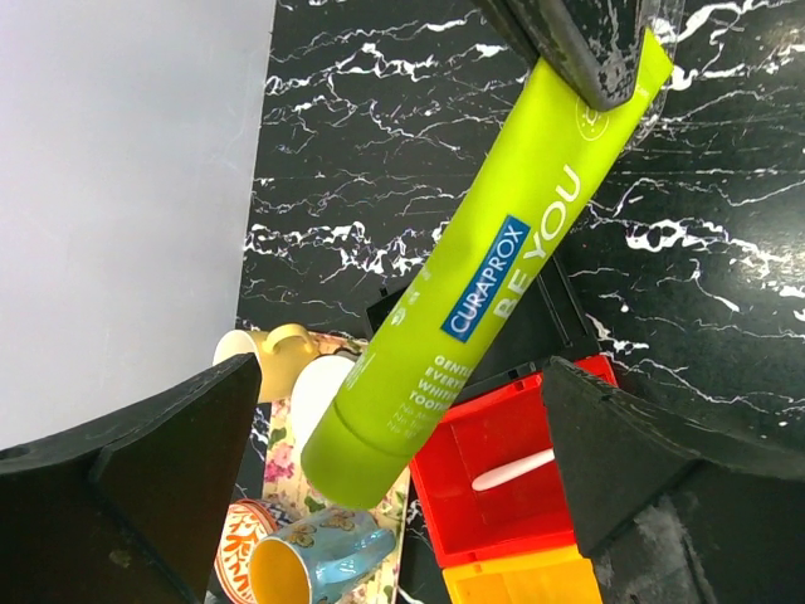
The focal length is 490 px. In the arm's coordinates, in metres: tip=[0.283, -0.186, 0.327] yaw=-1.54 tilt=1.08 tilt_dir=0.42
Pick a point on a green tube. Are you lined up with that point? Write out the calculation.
Green tube: pixel (555, 150)
Going straight down, the gripper lands at: (398, 370)
Offset right in the image: about 0.053 m
Offset up in the image: about 0.053 m
Image right, in the arm's axes = (cos(yaw), sin(yaw)) = (cos(-1.54), sin(-1.54)) = (0.031, -1.000)
Image up, in the arm's axes = (-sin(yaw), cos(yaw)) = (1.000, 0.031)
Move = offset right * image right + offset up * image up = 0.053 * (0.031, -1.000) + 0.053 * (1.000, 0.031) = (0.055, -0.051) m
New position = tip + move = (0.283, -0.186) + (0.055, -0.051) = (0.338, -0.237) m
Length of the move = sqrt(0.055^2 + (-0.051)^2) = 0.075 m
Lined up (within 0.02 m)? 0.075 >= 0.02, so no
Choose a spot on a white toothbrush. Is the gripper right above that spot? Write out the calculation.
White toothbrush: pixel (512, 471)
Going straight down, the gripper lands at: (398, 370)
Offset right in the image: about -0.085 m (as if seen from straight overhead; perspective puts the point's pixel right of the landing spot)
Offset up in the image: about -0.096 m
Image right, in the arm's axes = (cos(yaw), sin(yaw)) = (cos(-1.54), sin(-1.54)) = (0.031, -1.000)
Image up, in the arm's axes = (-sin(yaw), cos(yaw)) = (1.000, 0.031)
Move = offset right * image right + offset up * image up = -0.085 * (0.031, -1.000) + (-0.096) * (1.000, 0.031) = (-0.099, 0.082) m
New position = tip + move = (0.283, -0.186) + (-0.099, 0.082) = (0.184, -0.104) m
Length of the move = sqrt((-0.099)^2 + 0.082^2) = 0.129 m
Lined up (within 0.02 m)? 0.129 >= 0.02, so no
